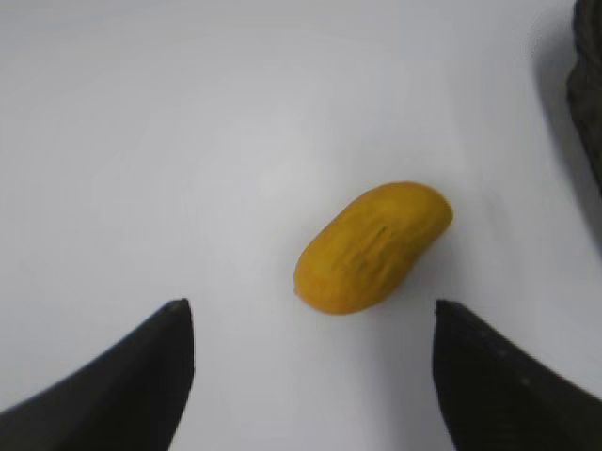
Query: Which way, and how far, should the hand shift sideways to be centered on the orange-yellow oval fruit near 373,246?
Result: Right 40 mm.
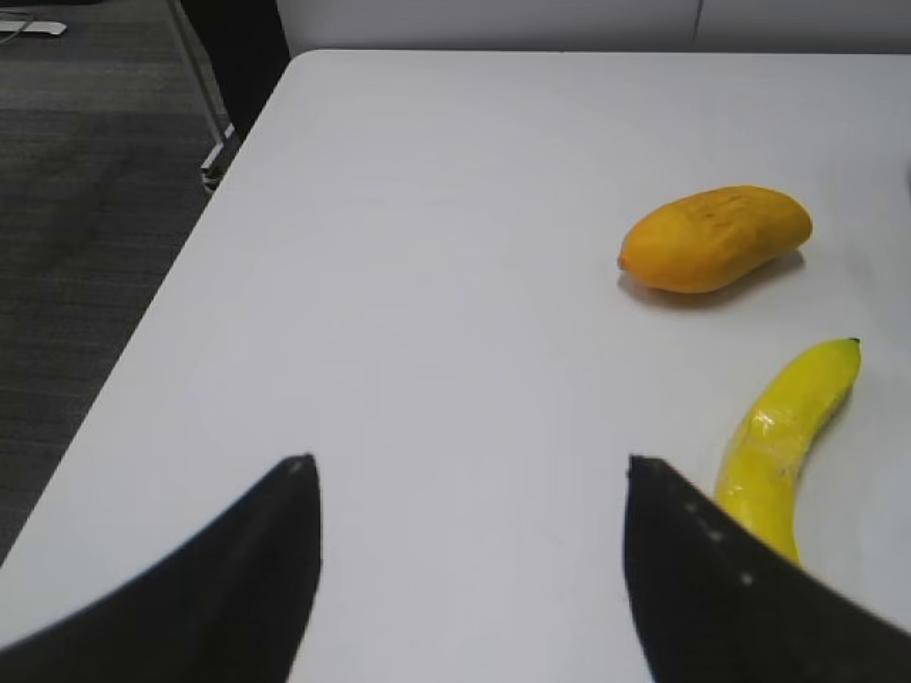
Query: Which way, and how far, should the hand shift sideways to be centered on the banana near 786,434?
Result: Right 148 mm.
